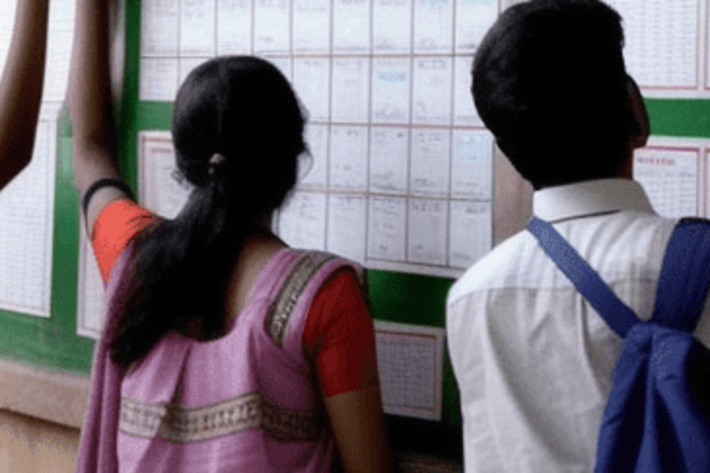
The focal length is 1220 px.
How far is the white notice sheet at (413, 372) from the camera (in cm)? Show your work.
Endpoints: (409, 325), (409, 419)
Real size ≈ 15.3 cm
Apparent size = 419 − 325 = 94 px
Distance from the camera = focal length × real size / apparent size = 1220 × 15.3 / 94 = 198.6 cm
